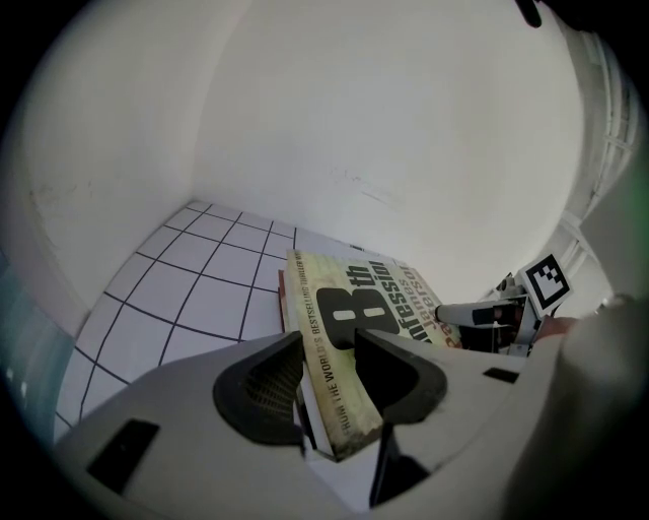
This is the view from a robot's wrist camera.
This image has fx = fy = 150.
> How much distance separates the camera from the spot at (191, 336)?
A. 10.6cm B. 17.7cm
A.
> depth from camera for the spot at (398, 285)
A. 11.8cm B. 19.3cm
B.
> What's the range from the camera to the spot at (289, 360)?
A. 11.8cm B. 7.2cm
B.
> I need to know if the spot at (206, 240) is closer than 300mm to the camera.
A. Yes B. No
A.
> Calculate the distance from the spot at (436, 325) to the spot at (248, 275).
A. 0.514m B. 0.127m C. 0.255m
C.
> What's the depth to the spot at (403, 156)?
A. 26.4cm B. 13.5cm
A.
